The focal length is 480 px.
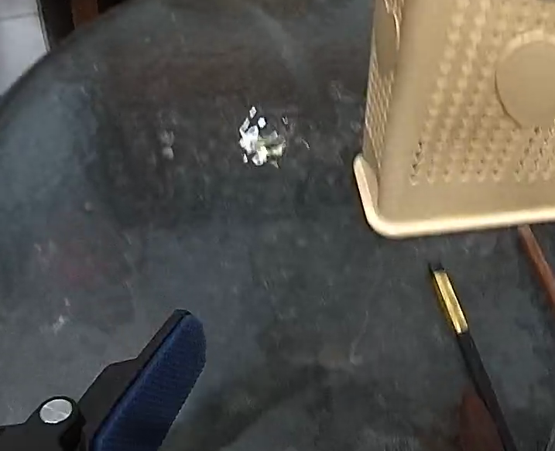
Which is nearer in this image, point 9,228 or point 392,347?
point 392,347

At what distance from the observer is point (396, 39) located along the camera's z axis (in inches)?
6.76

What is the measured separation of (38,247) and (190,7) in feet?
1.001

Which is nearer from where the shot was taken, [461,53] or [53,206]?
[461,53]

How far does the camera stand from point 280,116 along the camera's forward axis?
31.7 centimetres

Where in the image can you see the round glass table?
(99,196)

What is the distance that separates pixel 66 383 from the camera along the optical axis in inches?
7.74

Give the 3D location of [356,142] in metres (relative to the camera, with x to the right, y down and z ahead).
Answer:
(0.050, -0.053, 0.300)

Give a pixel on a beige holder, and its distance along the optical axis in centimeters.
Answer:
(510, 73), 16.7 centimeters

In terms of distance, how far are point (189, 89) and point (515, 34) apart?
0.801 ft

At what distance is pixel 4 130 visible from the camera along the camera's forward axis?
12.37 inches

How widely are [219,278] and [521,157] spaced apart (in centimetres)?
16.1

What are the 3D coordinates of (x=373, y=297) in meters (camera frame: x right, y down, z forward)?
(0.045, 0.035, 0.225)

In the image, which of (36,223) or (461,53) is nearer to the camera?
(461,53)

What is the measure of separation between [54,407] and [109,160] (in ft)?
0.765

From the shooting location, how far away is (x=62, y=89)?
1.137 ft

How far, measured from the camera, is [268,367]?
0.668ft

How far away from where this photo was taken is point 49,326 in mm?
215

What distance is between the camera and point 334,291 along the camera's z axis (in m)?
0.228
